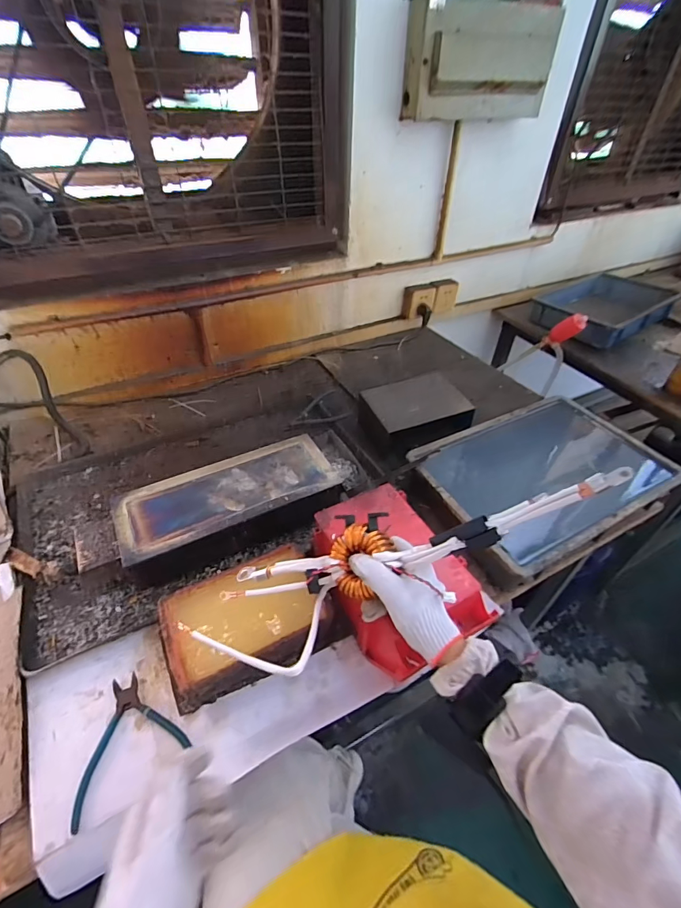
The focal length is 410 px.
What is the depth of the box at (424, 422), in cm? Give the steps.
Endpoints: (367, 438), (459, 390)
True size ≈ 22.8 cm
Size in the image = √((459 − 367)² + (438 − 390)²) = 104 px
Distance from the camera = focal length × true size / size in the image = 410 × 22.8 / 104 = 89.9 cm
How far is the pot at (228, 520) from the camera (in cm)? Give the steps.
Endpoints: (118, 549), (342, 468)
True size ≈ 39.9 cm
Size in the image = √((342 − 118)² + (549 − 468)²) = 238 px
Distance from the camera = focal length × true size / size in the image = 410 × 39.9 / 238 = 68.7 cm
